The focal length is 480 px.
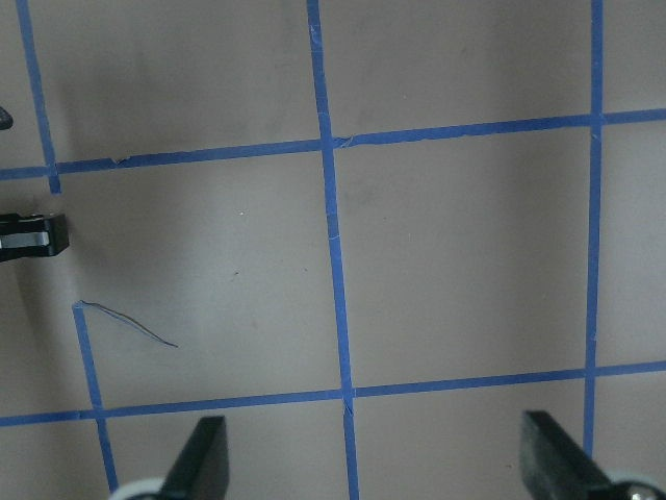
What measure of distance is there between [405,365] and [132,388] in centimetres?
26.8

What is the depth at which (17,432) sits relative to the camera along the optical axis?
0.483 m

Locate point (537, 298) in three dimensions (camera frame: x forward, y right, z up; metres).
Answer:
(0.459, 0.192, -0.046)

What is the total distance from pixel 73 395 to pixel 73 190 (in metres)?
0.202

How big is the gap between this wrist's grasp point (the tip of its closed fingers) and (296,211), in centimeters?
29.9

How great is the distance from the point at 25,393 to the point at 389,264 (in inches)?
14.91

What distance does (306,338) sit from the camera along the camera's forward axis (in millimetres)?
465

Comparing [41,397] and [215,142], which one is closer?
[215,142]

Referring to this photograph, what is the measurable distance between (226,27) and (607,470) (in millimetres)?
565

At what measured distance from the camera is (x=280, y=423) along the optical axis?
1.585 feet

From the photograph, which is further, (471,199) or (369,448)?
(369,448)

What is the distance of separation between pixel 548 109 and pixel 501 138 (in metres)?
0.047

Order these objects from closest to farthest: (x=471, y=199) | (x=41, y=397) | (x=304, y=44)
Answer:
(x=304, y=44) < (x=471, y=199) < (x=41, y=397)

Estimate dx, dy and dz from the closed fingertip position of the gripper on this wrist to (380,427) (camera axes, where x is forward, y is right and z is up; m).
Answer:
(0.325, 0.033, -0.120)

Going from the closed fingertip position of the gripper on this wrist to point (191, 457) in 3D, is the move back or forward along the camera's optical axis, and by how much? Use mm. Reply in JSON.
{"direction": "back", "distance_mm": 41}

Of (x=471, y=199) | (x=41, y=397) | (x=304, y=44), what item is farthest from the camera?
(x=41, y=397)

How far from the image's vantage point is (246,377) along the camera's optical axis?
0.473 meters

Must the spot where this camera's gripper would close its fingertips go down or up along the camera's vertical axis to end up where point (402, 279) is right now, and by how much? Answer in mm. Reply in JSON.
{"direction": "up", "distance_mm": 30}

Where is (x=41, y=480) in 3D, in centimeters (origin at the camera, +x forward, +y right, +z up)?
(49.4, -30.3, -23.7)

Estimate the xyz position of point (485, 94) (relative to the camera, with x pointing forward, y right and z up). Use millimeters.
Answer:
(421, 131, 135)

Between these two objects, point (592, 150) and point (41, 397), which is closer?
point (592, 150)

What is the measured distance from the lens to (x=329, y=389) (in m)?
0.476

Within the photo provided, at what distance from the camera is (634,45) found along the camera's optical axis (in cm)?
41.4

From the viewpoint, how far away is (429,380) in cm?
47.5

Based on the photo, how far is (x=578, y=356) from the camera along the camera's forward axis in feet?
1.546

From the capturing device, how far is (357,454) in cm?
49.1

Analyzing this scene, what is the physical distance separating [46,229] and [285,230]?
194mm
